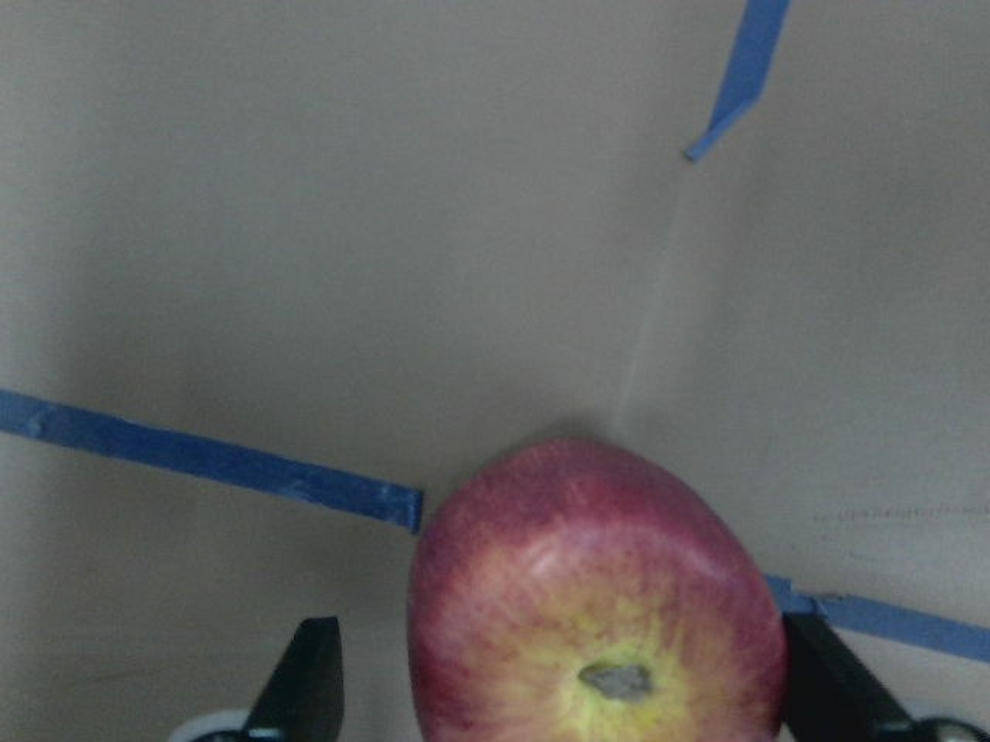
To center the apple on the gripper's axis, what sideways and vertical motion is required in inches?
right: 0.2 in, then up: 0.7 in

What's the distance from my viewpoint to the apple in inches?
5.2 in

